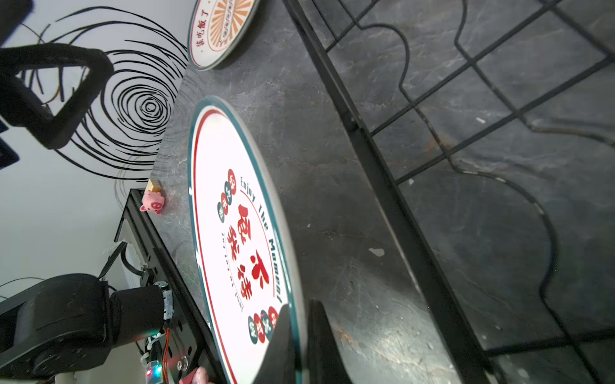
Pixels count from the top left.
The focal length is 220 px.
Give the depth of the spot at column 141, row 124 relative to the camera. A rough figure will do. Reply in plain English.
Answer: The camera's distance to the spot at column 141, row 124 comes out to 48 cm.
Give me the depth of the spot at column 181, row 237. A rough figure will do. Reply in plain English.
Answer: The z-distance from the camera to the spot at column 181, row 237 is 34 cm.
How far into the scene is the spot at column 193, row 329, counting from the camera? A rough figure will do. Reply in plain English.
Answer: Measured from the camera, the spot at column 193, row 329 is 27 cm away.
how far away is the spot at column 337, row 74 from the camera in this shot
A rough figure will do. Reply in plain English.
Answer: From where the picture was taken, the spot at column 337, row 74 is about 20 cm away.
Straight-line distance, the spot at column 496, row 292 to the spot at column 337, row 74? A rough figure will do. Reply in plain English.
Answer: A straight line from the spot at column 496, row 292 to the spot at column 337, row 74 would be 19 cm long.
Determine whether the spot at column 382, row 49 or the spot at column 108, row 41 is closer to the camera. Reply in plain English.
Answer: Of the spot at column 382, row 49 and the spot at column 108, row 41, the camera is closer to the spot at column 382, row 49.
